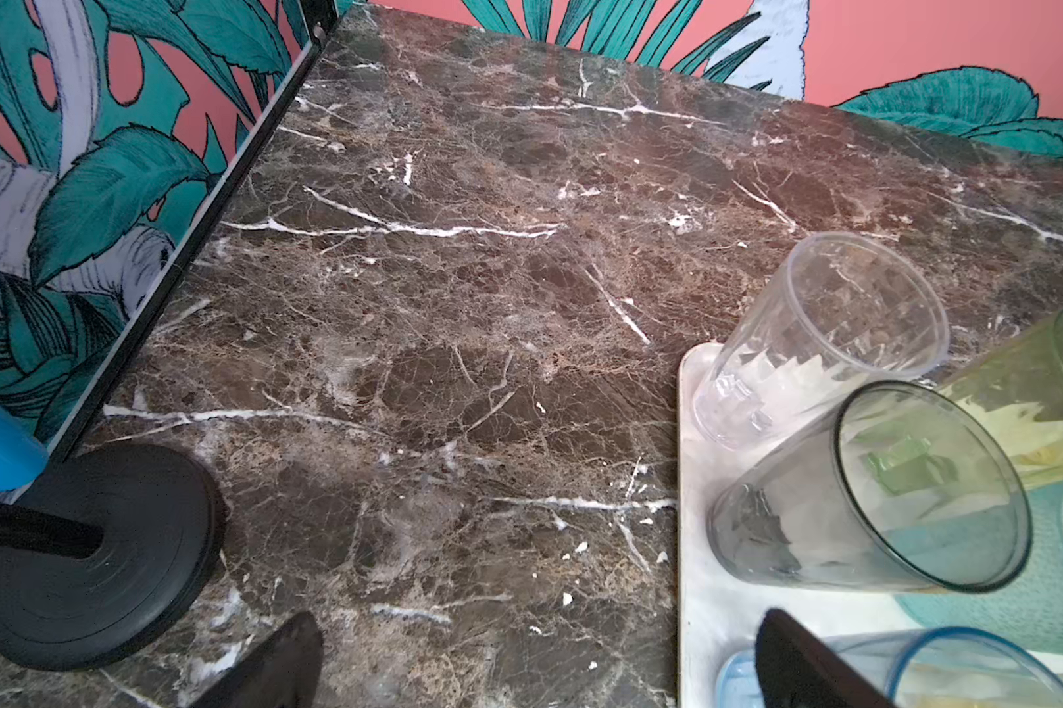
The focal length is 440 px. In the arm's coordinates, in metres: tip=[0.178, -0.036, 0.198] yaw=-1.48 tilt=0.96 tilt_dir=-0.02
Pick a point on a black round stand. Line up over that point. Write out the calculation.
Black round stand: pixel (62, 612)
Going straight down, the gripper lands at: (488, 633)
Error right in the picture ~ -0.222 m
Error up in the picture ~ 0.010 m
Picture right, in the arm's axes = (cos(yaw), sin(yaw)) = (cos(-1.48), sin(-1.48)) = (0.091, -0.996)
Picture up, in the arm's axes = (-sin(yaw), cos(yaw)) = (0.996, 0.091)
Move = error right * picture right + error up * picture up = -0.222 * (0.091, -0.996) + 0.010 * (0.996, 0.091) = (-0.010, 0.222) m
Target = tip + move = (0.178, -0.036) + (-0.010, 0.222) = (0.168, 0.186) m
Length of the move = sqrt((-0.010)**2 + 0.222**2) = 0.222 m
Lined up to begin with (within 0.02 m)? 0.222 >= 0.02, so no
